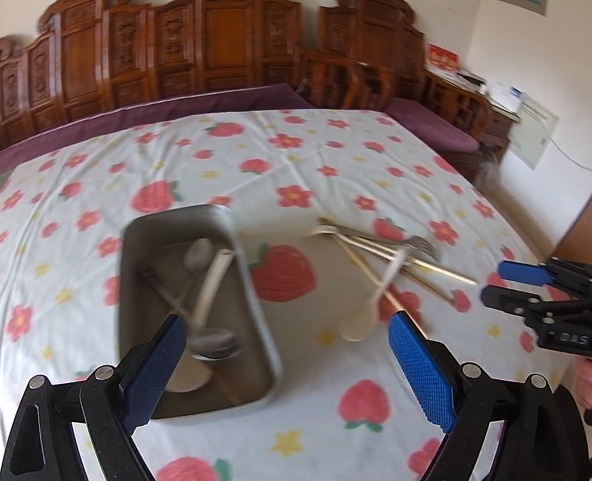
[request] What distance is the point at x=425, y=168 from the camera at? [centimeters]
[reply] 52.6 centimeters.
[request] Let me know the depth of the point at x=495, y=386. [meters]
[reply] 0.058 meters.
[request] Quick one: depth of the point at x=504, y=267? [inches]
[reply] 8.1 inches.
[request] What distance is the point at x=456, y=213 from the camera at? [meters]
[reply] 0.429 meters.
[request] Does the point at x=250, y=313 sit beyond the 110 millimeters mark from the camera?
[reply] Yes.
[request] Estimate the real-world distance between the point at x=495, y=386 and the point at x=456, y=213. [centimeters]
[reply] 44.5 centimeters.
